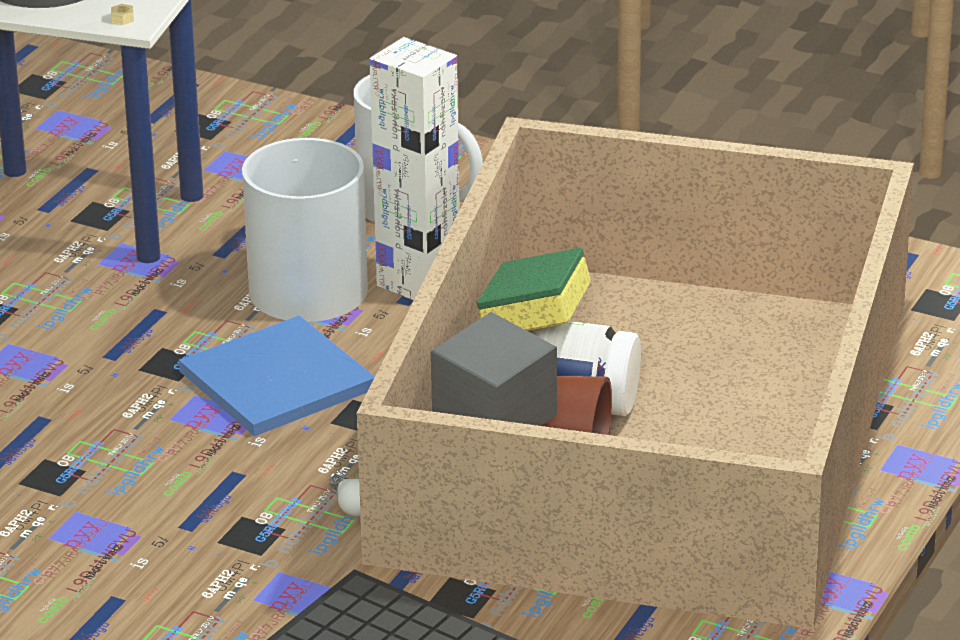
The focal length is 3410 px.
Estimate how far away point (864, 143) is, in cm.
434.7
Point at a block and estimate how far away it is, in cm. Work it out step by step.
Position in the image: (495, 374)
Opposite edges: (431, 357), (556, 374)
Apparent span = sqrt((556 - 431)^2 + (374 - 357)^2) = 126 px
Physical span ≈ 8.4 cm
Distance = focal length * physical span / apparent span = 3410 * 8.4 / 126 = 227.3 cm
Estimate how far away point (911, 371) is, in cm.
243.0
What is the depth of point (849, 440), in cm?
224.9
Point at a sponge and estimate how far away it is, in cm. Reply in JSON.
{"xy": [537, 289], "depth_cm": 231.8}
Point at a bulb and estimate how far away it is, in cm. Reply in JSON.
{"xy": [347, 493], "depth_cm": 227.3}
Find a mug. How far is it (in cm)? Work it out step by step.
Position in the image: (305, 229)
Opposite edges: (301, 138), (309, 321)
Apparent span = sqrt((309 - 301)^2 + (321 - 138)^2) = 183 px
Physical span ≈ 13.7 cm
Distance = focal length * physical span / apparent span = 3410 * 13.7 / 183 = 255.3 cm
